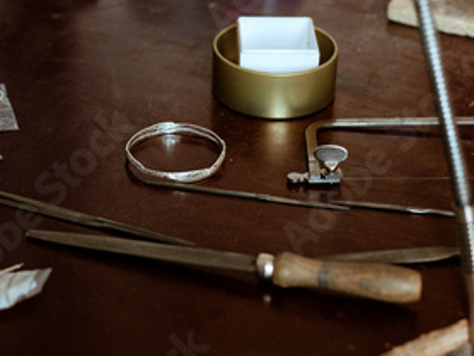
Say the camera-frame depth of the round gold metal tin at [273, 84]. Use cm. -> 100.4
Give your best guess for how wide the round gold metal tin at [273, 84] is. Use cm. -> 8.6
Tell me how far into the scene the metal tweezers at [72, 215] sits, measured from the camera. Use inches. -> 36.1
